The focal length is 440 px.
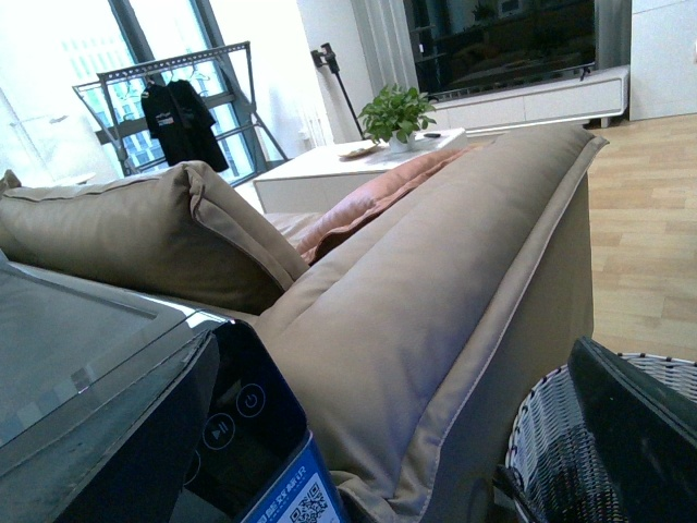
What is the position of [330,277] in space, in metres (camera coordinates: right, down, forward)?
(-0.025, 0.013, 0.603)

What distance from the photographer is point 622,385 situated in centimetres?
8.2

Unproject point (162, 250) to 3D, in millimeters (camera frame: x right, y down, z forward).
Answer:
(-269, -26, 627)

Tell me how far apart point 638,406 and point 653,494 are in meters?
0.015

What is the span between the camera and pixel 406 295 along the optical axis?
19.09 inches

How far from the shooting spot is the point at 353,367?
0.406m

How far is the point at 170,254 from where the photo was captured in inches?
24.85

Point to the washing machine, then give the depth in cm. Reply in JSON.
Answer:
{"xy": [99, 372], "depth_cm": 23.3}

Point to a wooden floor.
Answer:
[653, 218]

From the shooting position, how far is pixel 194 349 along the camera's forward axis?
0.290ft

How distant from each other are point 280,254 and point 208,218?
15.4 cm

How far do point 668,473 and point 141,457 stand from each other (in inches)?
3.48

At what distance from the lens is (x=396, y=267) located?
534mm

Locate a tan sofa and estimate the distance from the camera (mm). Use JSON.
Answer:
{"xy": [436, 295], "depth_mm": 494}

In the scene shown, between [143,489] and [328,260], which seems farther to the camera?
[328,260]

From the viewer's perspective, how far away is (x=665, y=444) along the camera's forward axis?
73 mm

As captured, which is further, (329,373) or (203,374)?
(329,373)

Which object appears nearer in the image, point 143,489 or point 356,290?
point 143,489

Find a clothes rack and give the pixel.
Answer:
(174, 62)

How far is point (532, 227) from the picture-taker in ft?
2.263

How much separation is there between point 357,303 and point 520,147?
1.884 feet
